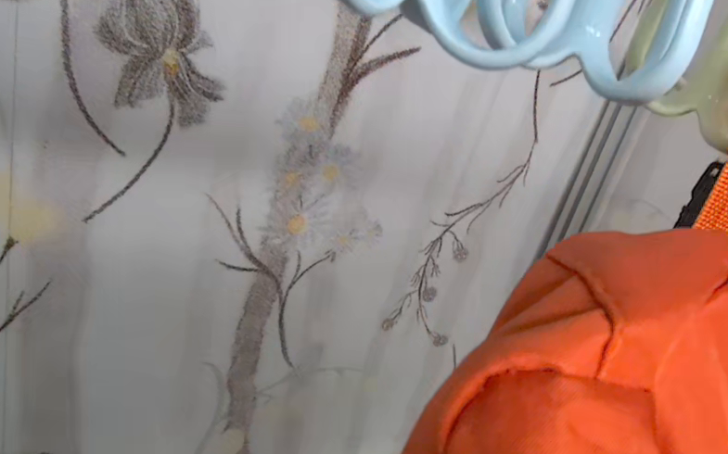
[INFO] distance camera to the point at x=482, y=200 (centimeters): 76.5
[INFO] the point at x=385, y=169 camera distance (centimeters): 69.2
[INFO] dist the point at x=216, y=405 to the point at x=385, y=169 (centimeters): 30.3
